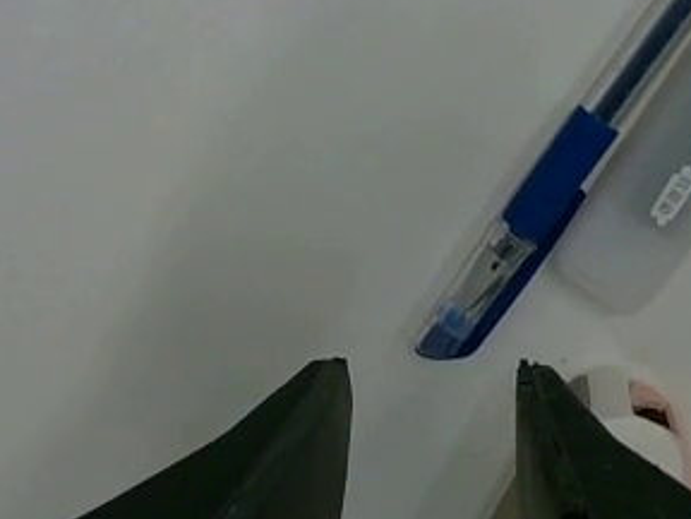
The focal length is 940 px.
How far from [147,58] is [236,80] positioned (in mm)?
20

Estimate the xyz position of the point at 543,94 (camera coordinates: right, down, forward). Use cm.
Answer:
(4.1, -3.4, 19.3)

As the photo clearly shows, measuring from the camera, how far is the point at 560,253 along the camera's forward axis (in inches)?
7.92

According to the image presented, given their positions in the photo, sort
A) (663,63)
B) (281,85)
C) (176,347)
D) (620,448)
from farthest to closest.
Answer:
(176,347)
(281,85)
(663,63)
(620,448)

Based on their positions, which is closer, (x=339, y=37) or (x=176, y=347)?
(x=339, y=37)

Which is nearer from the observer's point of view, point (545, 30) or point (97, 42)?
point (545, 30)

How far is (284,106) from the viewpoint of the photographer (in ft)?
0.680

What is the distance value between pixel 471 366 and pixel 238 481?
12.3 cm

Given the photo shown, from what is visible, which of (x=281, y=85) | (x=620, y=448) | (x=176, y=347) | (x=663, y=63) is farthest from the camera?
(x=176, y=347)

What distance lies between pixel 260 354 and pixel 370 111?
0.209ft

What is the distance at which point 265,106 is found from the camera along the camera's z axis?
208 mm

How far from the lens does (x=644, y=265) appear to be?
0.648ft

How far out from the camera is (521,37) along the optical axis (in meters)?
0.191

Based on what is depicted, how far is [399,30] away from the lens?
19.7cm

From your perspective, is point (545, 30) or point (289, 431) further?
point (545, 30)

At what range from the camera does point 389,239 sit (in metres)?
0.210

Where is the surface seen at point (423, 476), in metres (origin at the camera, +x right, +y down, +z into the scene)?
(0.019, 0.052, 0.225)

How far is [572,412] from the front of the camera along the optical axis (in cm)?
11.5

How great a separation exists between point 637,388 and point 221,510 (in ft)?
0.452

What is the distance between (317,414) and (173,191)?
103 mm

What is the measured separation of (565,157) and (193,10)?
0.085m

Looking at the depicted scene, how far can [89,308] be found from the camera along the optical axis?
23.3 cm

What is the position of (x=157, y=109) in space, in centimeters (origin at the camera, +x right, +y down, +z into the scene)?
(-4.1, -3.3, 21.4)
